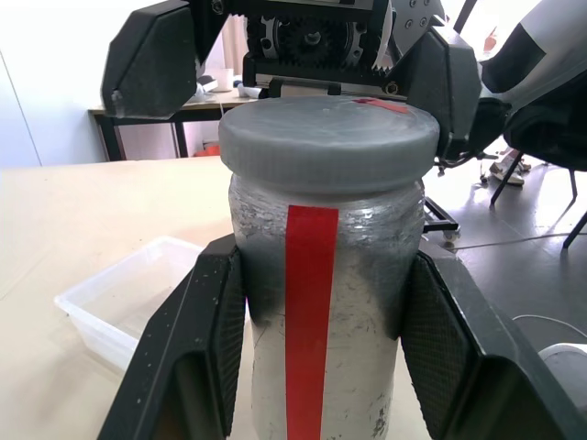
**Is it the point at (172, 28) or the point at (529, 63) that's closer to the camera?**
The point at (172, 28).

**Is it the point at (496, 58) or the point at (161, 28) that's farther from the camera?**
The point at (496, 58).

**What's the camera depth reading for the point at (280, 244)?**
2.8 inches.

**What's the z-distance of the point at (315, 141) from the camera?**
2.5 inches.

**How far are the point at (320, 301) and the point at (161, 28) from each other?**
3.2 inches.

